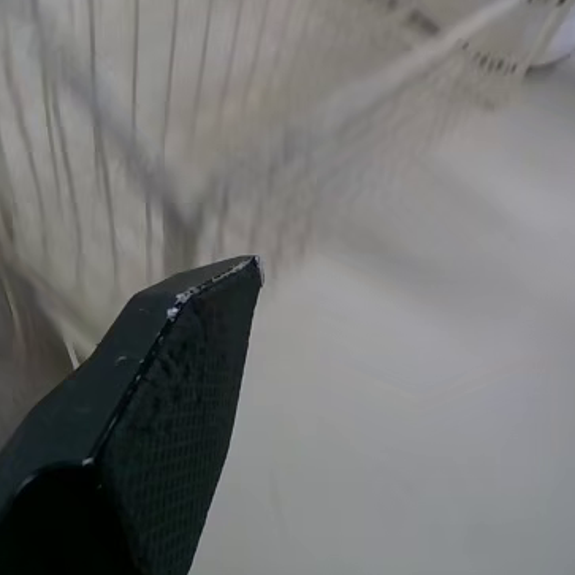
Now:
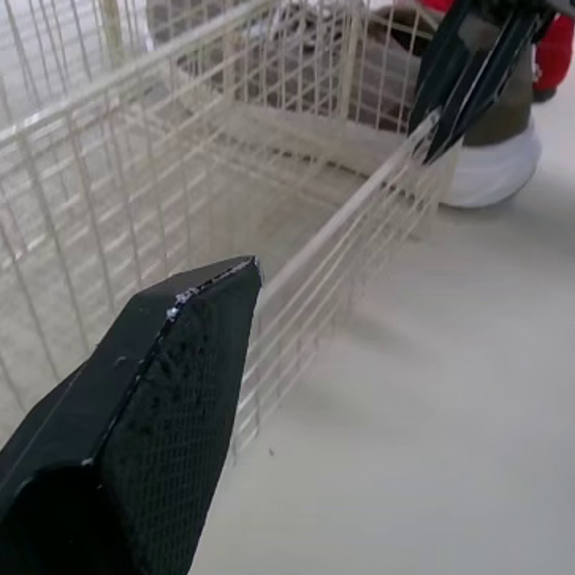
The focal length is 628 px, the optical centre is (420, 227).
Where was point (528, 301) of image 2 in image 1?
[562, 153]
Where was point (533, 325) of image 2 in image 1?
[564, 174]
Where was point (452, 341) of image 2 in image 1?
[489, 168]
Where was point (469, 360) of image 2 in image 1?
[503, 188]
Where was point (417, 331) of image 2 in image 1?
[458, 152]
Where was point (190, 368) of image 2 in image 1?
on the gripper
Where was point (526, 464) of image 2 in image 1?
[547, 283]
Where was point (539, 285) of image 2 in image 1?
[573, 142]
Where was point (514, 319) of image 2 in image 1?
[547, 164]
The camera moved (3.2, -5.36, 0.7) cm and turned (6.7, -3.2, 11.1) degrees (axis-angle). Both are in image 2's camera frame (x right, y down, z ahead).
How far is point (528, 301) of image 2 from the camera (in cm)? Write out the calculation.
Same point in image 1: (562, 153)
Lens distortion: small
Corrected for the turn = (562, 153) rotated by (-6.7, 3.2, -11.1) degrees = (588, 196)
Parallax in y = 196 - 301 = -105 px
Pixels from centre = 196 - 227 = -31 px
Depth = (focal length * move down - pixels from centre * move ahead) / parallax = (628 * (-5.36) - (-31) * 0.7) / (-105) = (-3366.08 - (-21.7)) / (-105) = -3344.38 / (-105) = 31.9 cm
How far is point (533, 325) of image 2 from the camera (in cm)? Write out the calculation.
Same point in image 1: (564, 174)
Lens distortion: small
Corrected for the turn = (564, 174) rotated by (-6.7, 3.2, -11.1) degrees = (594, 217)
Parallax in y = 217 - 325 = -108 px
Pixels from centre = 217 - 227 = -10 px
Depth = (focal length * move down - pixels from centre * move ahead) / parallax = (628 * (-5.36) - (-10) * 0.7) / (-108) = (-3366.08 - (-7)) / (-108) = -3359.08 / (-108) = 31.1 cm
